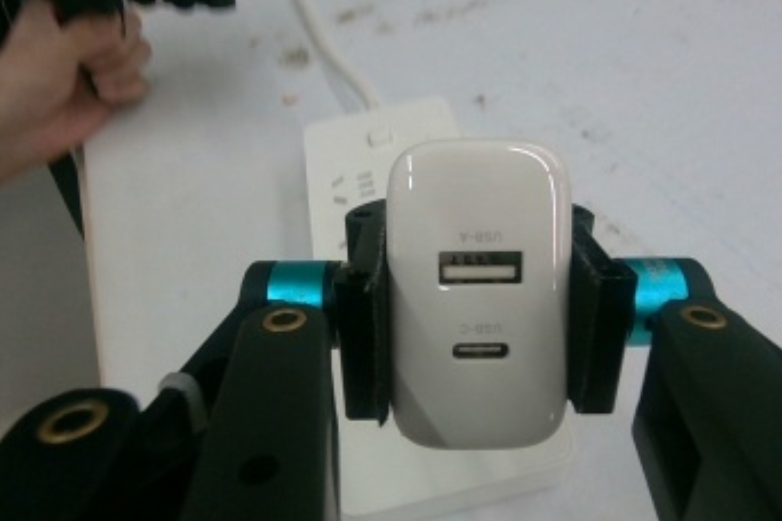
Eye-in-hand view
Numbering the items starting from the image's right edge, which gets number 1, the adapter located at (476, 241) or the power strip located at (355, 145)?
=> the adapter
If you walked around to the far side and faced the camera, would the power strip be on your left or right relative to the adapter?
=> right
Scanning upward from the bottom edge of the image, which of the power strip or the adapter do you hit first?
=> the adapter
